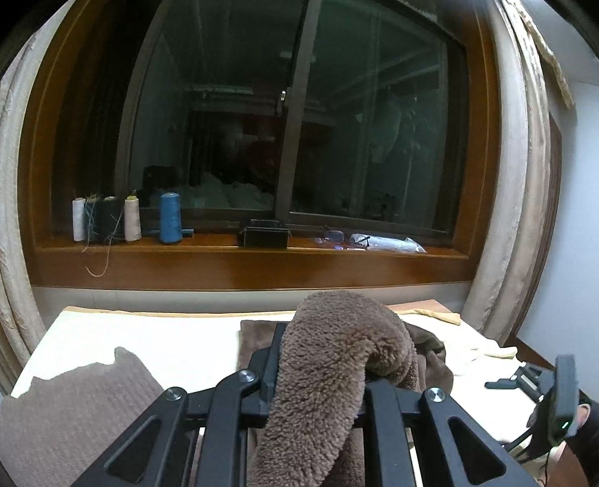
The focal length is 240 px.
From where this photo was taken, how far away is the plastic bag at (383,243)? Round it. 74 cm
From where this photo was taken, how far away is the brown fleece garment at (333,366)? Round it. 7 cm
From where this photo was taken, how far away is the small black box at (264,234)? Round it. 57 cm
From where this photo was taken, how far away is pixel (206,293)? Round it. 56 cm
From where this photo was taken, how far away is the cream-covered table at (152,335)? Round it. 46 cm
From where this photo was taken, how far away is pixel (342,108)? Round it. 64 cm
